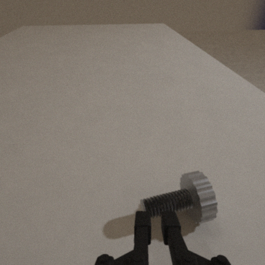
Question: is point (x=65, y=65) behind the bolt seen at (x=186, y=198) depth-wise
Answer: Yes

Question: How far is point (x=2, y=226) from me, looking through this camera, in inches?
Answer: Around 7.7in

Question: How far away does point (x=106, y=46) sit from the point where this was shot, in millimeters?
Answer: Around 732mm

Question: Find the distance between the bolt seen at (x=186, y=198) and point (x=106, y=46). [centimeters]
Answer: Around 70.3cm

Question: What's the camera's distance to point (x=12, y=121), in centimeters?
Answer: Around 34.2cm

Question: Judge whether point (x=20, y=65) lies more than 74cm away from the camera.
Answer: No

